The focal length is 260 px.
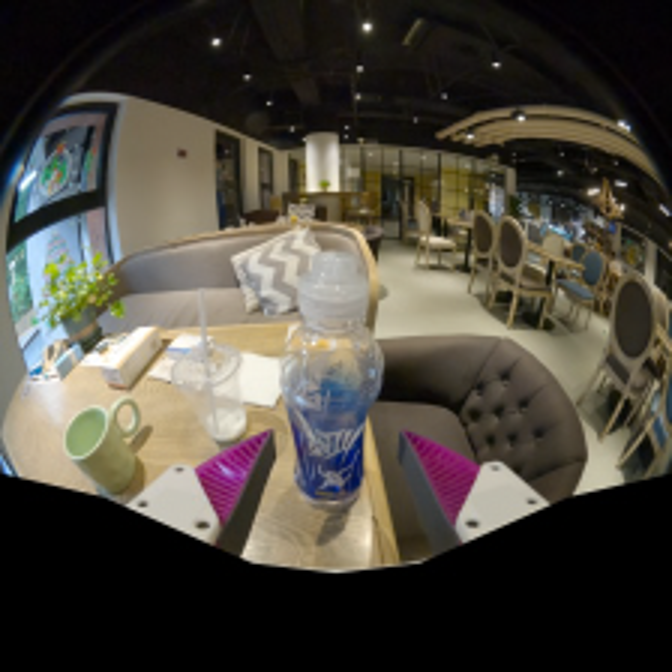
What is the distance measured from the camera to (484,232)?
2.209 m

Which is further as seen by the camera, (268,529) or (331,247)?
(331,247)

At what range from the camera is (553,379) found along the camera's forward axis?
0.422 meters

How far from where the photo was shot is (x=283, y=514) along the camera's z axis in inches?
8.68

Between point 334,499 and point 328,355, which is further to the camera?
point 334,499

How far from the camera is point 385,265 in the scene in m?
3.820

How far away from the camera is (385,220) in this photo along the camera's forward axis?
588.1 centimetres

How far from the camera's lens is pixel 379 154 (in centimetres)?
509.0

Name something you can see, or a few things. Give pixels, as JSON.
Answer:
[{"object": "green mug", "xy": [106, 445]}, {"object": "clear glass", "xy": [217, 394]}]

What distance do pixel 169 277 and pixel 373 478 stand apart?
1691 millimetres

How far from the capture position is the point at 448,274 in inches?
136.04

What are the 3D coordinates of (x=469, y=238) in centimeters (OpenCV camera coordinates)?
(216.3, -157.7, 370.5)

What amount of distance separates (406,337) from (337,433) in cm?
58.8

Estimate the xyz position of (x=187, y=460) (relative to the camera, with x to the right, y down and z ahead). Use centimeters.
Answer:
(-19.4, 16.3, 26.8)

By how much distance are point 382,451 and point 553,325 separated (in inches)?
107.29

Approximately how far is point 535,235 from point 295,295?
627.4 centimetres

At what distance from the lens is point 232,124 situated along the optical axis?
276.3cm

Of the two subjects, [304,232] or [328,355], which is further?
[304,232]
